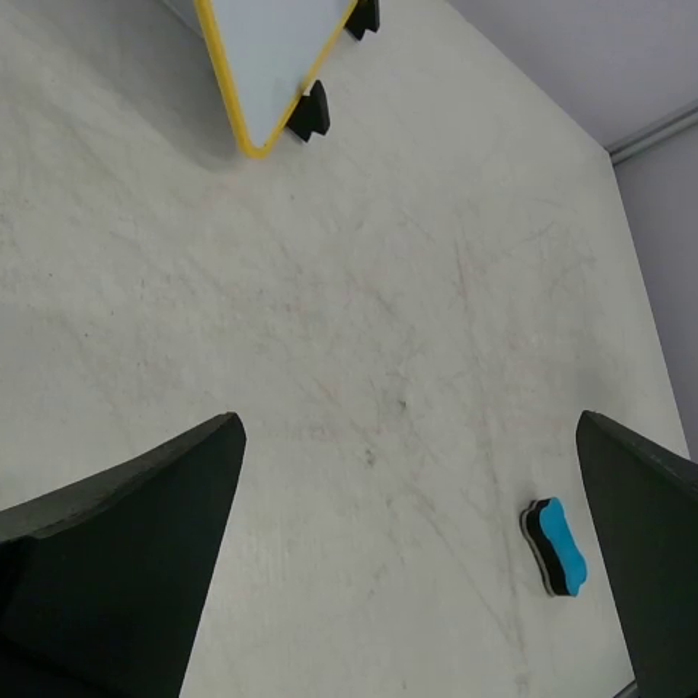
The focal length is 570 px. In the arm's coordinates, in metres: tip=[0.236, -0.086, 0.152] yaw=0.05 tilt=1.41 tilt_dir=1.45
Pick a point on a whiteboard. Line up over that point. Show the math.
Whiteboard: pixel (268, 44)
Where the gripper would land: (157, 502)
Error right in the image ~ -0.011 m (as if seen from straight overhead; perspective puts the point's pixel right of the landing spot)
Error up in the image ~ 0.233 m
Image right, in the arm's axes = (cos(yaw), sin(yaw)) = (cos(0.05), sin(0.05)) = (0.999, 0.050)
Image up, in the arm's axes = (-sin(yaw), cos(yaw)) = (-0.050, 0.999)
Move = error right * image right + error up * image up = -0.011 * (0.999, 0.050) + 0.233 * (-0.050, 0.999) = (-0.023, 0.232) m
Goal = tip + move = (0.236, -0.086) + (-0.023, 0.232) = (0.213, 0.146) m
Distance to move = sqrt((-0.023)**2 + 0.232**2) = 0.233 m
Lined up before the move (within 0.02 m)? 0.233 >= 0.02, so no
